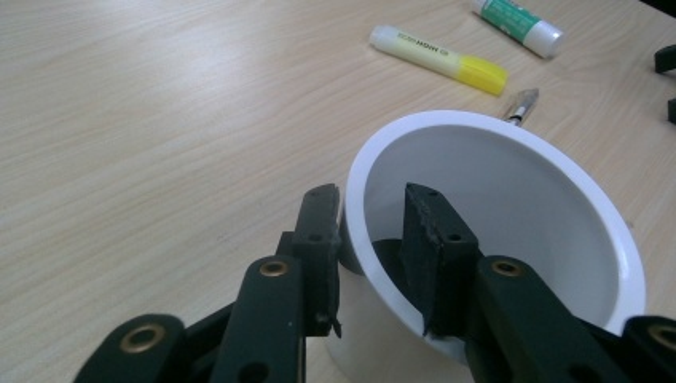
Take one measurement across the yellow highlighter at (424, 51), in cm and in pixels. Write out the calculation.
Actual size ≈ 12.0 cm
Edge pixels: (372, 31), (504, 83)
Apparent size = √((504 − 372)² + (83 − 31)²) = 142 px
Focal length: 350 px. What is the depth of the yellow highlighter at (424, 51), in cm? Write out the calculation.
Distance from the camera = focal length × actual size / apparent size = 350 × 12.0 / 142 = 29.6 cm
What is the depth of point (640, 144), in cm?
28.7
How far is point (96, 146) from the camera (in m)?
0.210
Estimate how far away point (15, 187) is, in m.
0.188
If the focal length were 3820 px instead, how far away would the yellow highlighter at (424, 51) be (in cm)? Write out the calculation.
Distance from the camera = focal length × actual size / apparent size = 3820 × 12.0 / 142 = 322.8 cm
